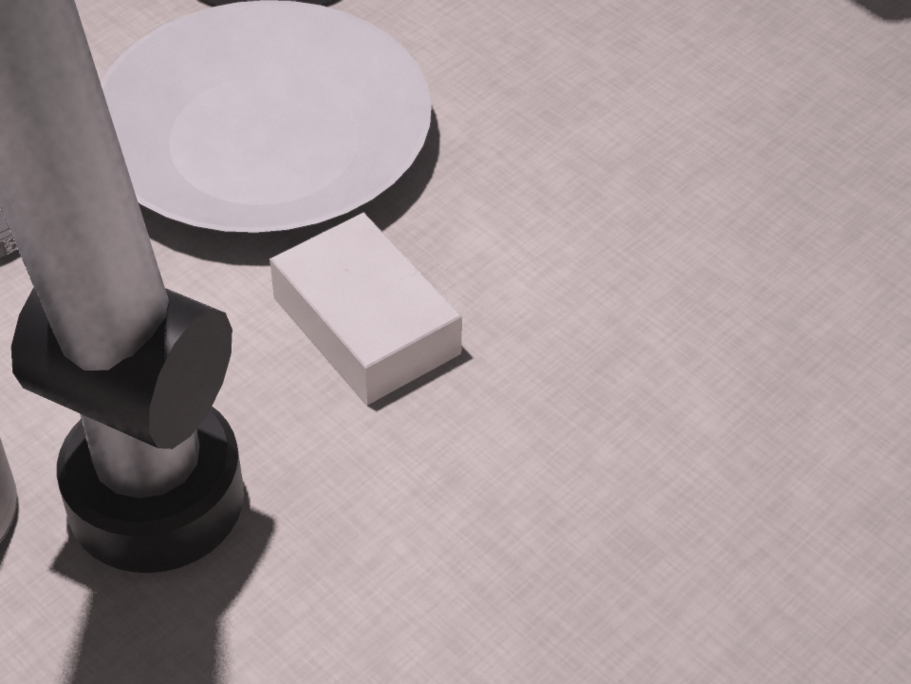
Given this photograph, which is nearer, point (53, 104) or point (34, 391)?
point (53, 104)

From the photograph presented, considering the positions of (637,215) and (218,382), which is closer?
(218,382)

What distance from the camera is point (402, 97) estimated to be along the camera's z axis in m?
0.846

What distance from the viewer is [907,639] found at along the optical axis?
670mm

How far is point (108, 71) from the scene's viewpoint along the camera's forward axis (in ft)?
2.778

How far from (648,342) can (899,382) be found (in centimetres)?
11.3

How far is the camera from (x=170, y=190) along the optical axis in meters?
0.811

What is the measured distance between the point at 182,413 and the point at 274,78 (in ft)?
0.977

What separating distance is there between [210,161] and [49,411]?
164mm

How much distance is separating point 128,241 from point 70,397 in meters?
0.084

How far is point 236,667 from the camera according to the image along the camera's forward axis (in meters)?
0.658

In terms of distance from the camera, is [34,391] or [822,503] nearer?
[34,391]

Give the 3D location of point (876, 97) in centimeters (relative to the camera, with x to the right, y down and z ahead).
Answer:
(21.9, -12.7, 87.6)

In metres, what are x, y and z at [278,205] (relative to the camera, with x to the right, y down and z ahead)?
(-0.086, -0.066, 0.813)

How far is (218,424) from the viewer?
69.1cm

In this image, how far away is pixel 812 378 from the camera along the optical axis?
2.477ft

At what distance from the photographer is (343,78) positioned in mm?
868
